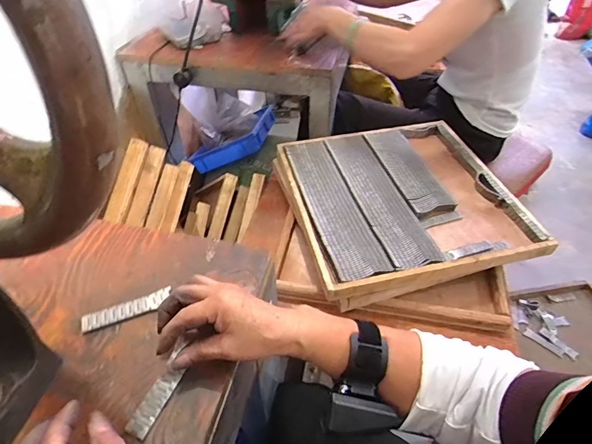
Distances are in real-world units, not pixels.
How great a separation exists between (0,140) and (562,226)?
1.881 metres

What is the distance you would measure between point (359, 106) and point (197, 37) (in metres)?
0.430

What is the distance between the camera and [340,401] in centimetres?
34.1

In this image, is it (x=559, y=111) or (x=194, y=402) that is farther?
(x=559, y=111)

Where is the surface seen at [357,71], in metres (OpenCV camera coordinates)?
(0.190, -0.462, 1.210)

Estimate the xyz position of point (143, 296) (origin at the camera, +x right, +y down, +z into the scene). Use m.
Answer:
(-0.164, 0.080, 0.425)

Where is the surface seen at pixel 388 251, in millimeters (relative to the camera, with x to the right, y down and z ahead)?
(152, 49, 648)

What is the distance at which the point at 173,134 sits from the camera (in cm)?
106.0

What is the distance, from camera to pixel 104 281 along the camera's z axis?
0.442 metres

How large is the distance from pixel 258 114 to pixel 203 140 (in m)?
0.255

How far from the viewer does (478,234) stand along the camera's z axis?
0.703 m

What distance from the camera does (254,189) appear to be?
87.8 cm

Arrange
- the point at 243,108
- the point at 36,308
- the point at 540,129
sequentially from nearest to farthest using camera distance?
1. the point at 36,308
2. the point at 243,108
3. the point at 540,129

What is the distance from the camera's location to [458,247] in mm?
677

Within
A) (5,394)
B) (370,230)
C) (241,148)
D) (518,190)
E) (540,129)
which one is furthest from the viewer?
(540,129)

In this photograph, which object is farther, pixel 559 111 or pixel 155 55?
pixel 559 111

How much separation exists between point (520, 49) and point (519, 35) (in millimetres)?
49

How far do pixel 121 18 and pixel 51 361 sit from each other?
827 millimetres

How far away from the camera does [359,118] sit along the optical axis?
1.007 metres

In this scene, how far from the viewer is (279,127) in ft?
7.373

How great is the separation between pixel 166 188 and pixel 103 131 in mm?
562

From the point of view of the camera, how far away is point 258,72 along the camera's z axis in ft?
2.950
